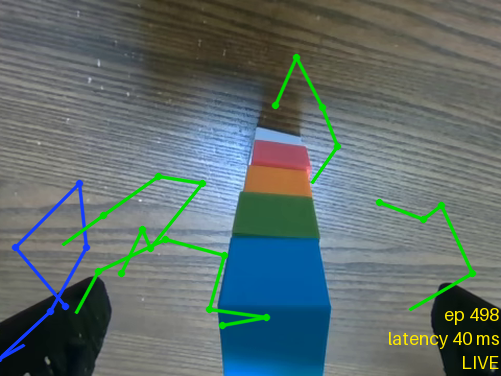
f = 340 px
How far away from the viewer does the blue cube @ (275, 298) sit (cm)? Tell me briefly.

About 8.7cm.

